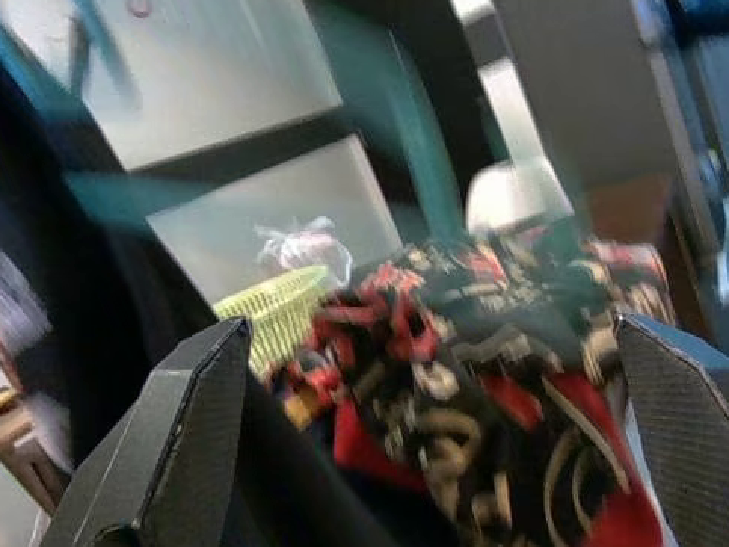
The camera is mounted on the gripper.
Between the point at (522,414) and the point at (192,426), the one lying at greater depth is the point at (522,414).
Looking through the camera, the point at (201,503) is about 8.3 centimetres away.
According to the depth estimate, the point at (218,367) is 9.5 centimetres from the camera.
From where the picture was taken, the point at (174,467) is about 7.6 centimetres away.
